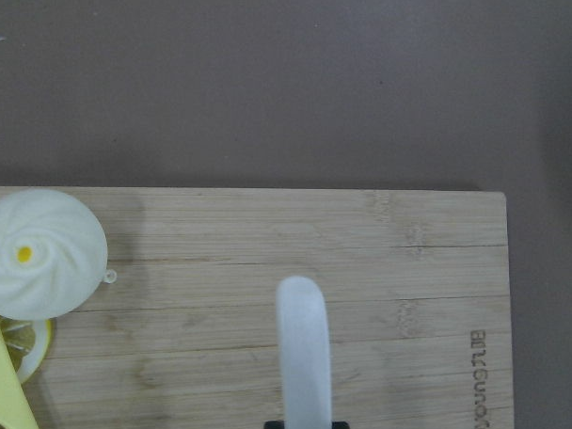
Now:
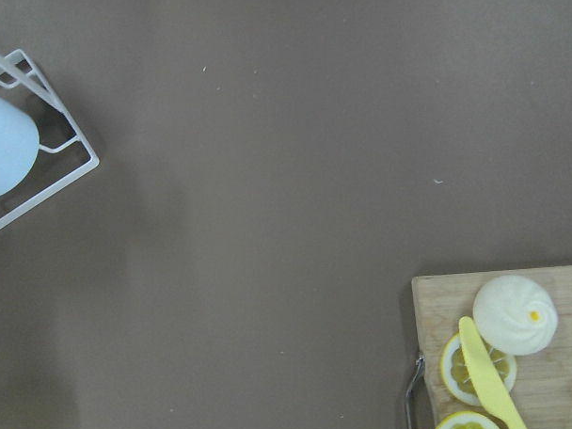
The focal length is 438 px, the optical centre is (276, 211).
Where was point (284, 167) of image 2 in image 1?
out of view
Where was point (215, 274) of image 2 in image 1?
out of view
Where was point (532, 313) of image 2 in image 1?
[23, 250]
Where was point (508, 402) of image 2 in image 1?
[13, 394]
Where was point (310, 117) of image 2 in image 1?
out of view
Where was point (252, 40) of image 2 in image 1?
out of view
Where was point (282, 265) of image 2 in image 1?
out of view
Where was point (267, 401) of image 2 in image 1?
out of view
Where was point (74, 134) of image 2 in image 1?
out of view
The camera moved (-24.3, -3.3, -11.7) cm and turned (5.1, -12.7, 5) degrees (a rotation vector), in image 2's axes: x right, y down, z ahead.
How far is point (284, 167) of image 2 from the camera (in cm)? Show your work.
Same point in image 1: out of view, so can't triangulate
Depth ≈ 38.8 cm
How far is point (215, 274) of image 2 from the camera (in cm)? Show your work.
Same point in image 1: out of view, so can't triangulate
Depth ≈ 37.3 cm
